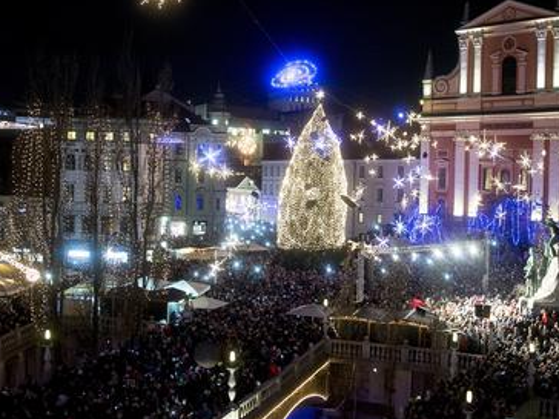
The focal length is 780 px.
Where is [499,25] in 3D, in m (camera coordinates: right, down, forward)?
(13.84, -11.57, 48.64)

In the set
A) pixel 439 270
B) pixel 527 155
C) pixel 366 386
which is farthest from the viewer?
pixel 527 155

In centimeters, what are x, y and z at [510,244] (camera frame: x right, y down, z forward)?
(1216, 186, 4094)

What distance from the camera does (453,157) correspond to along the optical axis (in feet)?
171

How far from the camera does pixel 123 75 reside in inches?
1096

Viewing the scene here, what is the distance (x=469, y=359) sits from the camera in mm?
21450

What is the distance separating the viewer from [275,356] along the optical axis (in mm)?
21344

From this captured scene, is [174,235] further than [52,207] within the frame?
Yes

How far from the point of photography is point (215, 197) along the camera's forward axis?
57.0m

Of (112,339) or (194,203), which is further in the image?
(194,203)

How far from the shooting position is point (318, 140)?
39.2 m

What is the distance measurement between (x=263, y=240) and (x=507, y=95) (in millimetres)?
18902

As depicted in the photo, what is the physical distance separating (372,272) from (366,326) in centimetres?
959

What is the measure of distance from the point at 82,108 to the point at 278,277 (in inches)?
657

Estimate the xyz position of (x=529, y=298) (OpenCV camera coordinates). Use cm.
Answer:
(873, 311, 2724)

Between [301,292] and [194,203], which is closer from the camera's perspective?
[301,292]

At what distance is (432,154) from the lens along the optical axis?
52827 millimetres

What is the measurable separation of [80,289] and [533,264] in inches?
681

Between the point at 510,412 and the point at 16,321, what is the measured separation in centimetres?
1651

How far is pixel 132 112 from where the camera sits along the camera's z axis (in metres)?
30.6

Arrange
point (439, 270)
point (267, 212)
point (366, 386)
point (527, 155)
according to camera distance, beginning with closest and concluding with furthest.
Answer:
point (366, 386) → point (439, 270) → point (527, 155) → point (267, 212)

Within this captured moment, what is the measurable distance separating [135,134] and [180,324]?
331 inches

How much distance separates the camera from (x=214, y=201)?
56839 millimetres
